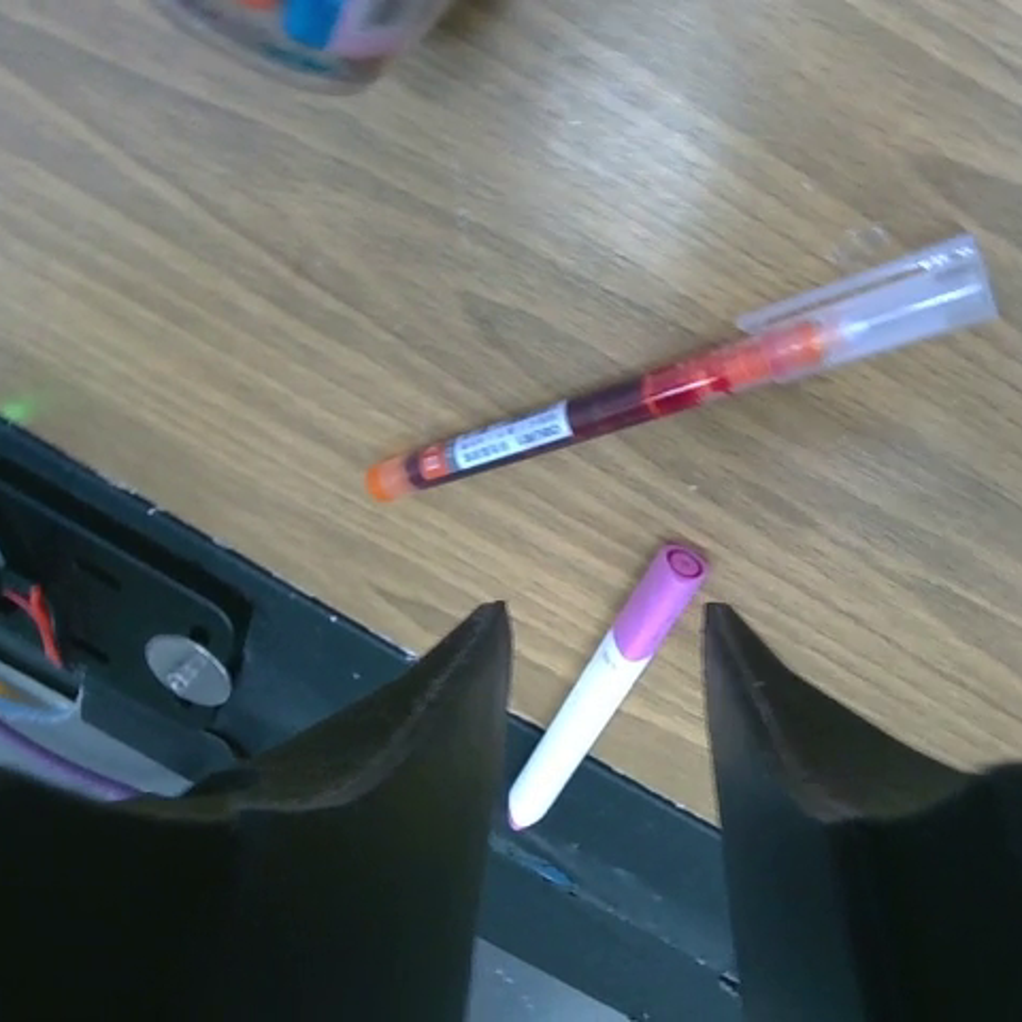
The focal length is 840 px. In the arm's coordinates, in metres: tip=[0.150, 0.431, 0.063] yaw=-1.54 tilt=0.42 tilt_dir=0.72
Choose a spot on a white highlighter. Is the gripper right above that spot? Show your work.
White highlighter: at (678, 573)
Spot straight below the gripper: (668, 492)
Gap right in the picture ≈ 0.005 m
Gap up in the picture ≈ -0.016 m
Picture right, in the arm's axes = (cos(yaw), sin(yaw)) = (cos(-1.54), sin(-1.54)) = (0.031, -1.000)
Picture up, in the arm's axes = (-sin(yaw), cos(yaw)) = (1.000, 0.031)
Move = gap right × picture right + gap up × picture up = 0.005 × (0.031, -1.000) + (-0.016) × (1.000, 0.031) = (-0.016, -0.005) m
Target = tip + move = (0.150, 0.431) + (-0.016, -0.005) = (0.134, 0.426) m
Length of the move = √((-0.016)² + (-0.005)²) = 0.017 m
Lined up (within 0.02 m)? 0.017 < 0.02, so yes
